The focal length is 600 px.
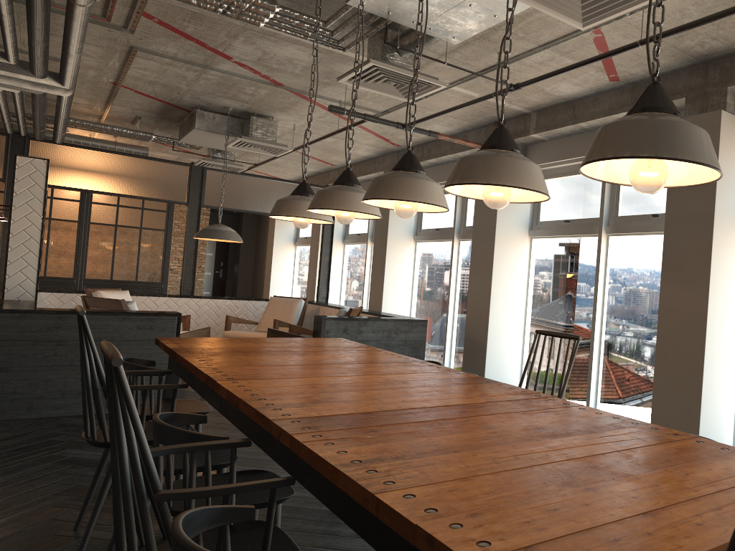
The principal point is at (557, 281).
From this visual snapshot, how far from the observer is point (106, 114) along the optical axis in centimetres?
765

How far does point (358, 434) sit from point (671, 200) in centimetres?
349

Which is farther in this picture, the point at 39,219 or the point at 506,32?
the point at 39,219

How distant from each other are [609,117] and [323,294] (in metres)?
6.59

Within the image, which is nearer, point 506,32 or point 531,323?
point 506,32

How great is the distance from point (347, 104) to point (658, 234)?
363cm

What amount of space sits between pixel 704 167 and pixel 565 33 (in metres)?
3.12

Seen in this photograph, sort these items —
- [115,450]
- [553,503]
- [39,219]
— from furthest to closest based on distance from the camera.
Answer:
[39,219] → [115,450] → [553,503]

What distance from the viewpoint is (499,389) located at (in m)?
2.67

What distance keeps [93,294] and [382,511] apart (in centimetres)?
733

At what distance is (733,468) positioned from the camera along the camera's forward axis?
165 cm

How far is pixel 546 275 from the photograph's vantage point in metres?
6.65

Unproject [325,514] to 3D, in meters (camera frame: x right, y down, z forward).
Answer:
(-1.20, 1.21, 3.11)

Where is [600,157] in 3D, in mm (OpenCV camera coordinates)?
(101, -290, 1398)

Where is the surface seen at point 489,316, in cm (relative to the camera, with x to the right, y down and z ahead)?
(-73, 38, 649)

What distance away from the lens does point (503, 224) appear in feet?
21.6

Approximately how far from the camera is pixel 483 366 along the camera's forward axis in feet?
21.3

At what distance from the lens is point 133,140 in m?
9.18

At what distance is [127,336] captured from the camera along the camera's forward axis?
16.0ft

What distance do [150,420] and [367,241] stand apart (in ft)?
23.9

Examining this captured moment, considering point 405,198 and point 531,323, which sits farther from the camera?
point 531,323

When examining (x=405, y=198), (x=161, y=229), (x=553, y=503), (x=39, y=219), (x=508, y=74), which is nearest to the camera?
(x=553, y=503)

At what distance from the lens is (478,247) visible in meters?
6.74
